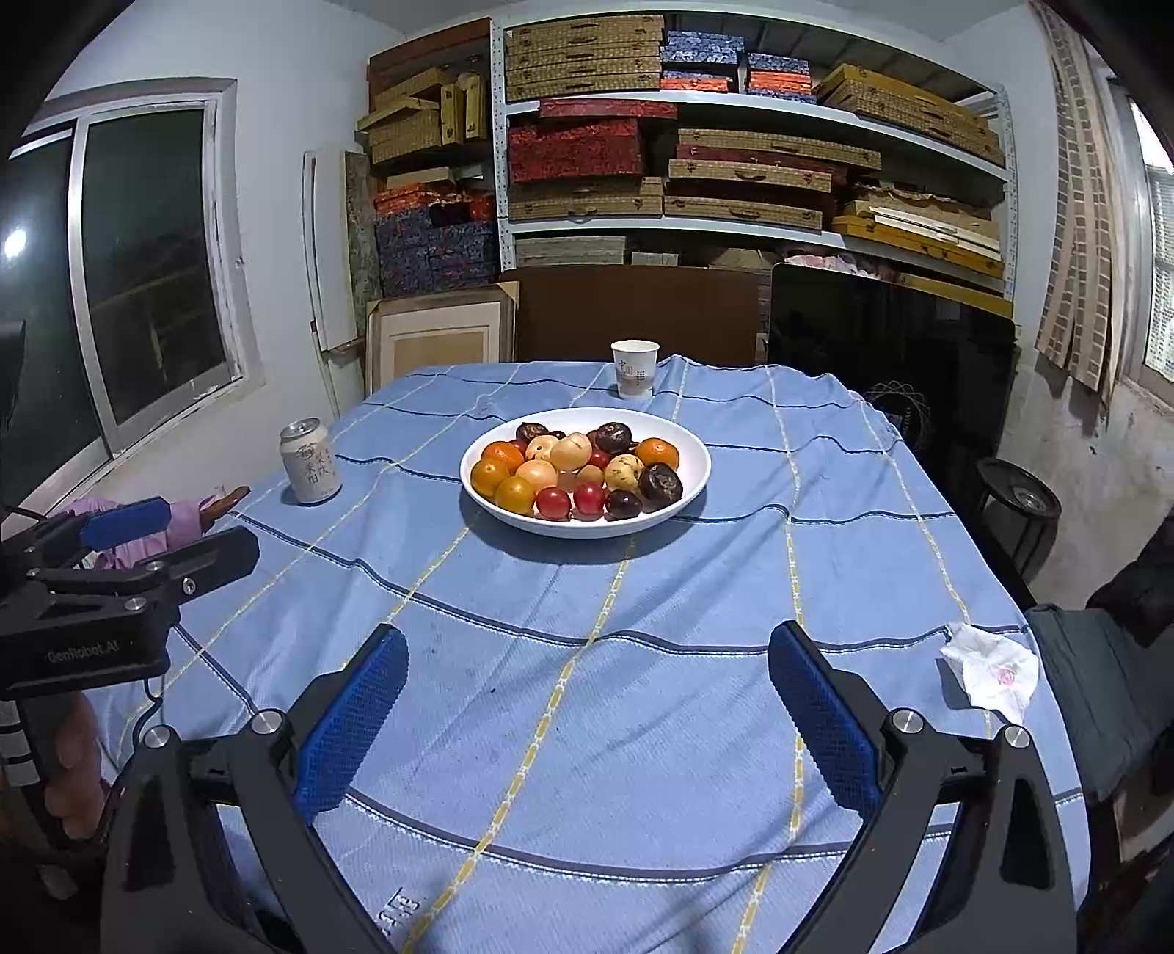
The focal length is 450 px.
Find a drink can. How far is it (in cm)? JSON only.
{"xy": [307, 455], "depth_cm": 43.7}
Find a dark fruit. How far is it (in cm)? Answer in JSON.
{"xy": [662, 488], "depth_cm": 41.0}
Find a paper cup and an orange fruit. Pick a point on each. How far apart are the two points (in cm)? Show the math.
Paper cup: at (633, 356), depth ≈ 64.5 cm
Orange fruit: at (654, 452), depth ≈ 44.7 cm
Gap in the image plane ≈ 16.6 cm
Depth gap = 64.5 − 44.7 = 19.8 cm
Straight-line distance = √(gap in the image plane² + depth gap²) = √(16.6² + 19.8²) = 25.8 cm
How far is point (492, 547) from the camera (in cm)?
39.9
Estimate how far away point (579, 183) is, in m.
1.223
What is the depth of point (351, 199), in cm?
131.2
